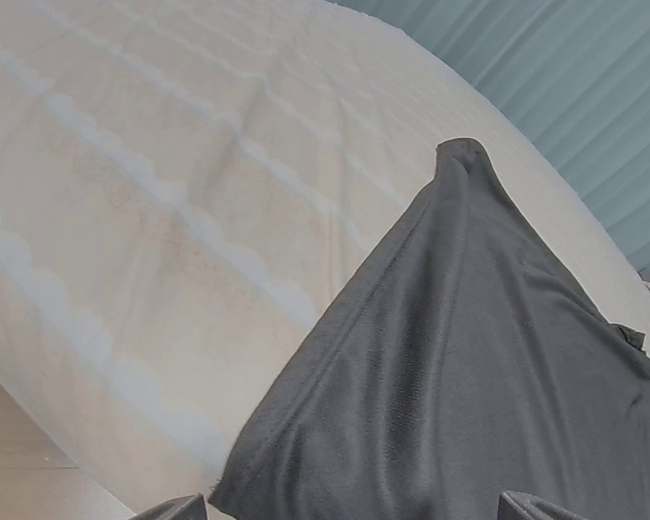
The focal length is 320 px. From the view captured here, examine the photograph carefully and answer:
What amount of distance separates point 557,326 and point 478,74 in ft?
4.950

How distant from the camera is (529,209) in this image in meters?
0.452

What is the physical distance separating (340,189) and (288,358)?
0.448 ft

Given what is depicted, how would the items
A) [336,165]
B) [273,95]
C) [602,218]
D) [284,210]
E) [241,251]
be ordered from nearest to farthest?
[241,251] → [284,210] → [336,165] → [273,95] → [602,218]

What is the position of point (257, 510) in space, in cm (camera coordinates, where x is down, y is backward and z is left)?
(8.9, -9.2, 2.7)

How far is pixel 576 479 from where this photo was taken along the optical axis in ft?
0.513

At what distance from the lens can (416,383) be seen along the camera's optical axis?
0.148m

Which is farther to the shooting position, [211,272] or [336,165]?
[336,165]

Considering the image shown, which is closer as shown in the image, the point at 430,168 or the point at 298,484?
the point at 298,484

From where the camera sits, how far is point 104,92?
7.52 inches

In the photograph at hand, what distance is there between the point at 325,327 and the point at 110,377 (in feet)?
0.314

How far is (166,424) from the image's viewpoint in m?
0.100

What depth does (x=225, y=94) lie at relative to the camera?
0.241 meters

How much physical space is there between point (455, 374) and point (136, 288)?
16.9 centimetres

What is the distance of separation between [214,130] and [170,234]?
0.306 feet

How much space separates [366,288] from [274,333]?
2.39 inches

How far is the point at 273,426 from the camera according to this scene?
0.112 m

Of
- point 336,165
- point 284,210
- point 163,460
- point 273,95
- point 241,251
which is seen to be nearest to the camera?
point 163,460

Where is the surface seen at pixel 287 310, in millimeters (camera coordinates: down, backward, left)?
(23, -149, 18)

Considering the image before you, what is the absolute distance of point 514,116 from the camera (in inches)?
52.77

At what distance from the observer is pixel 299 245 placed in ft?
0.592

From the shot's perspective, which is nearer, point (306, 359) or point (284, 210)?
point (306, 359)

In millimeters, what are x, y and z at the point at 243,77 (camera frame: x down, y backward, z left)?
(-161, -270, 71)
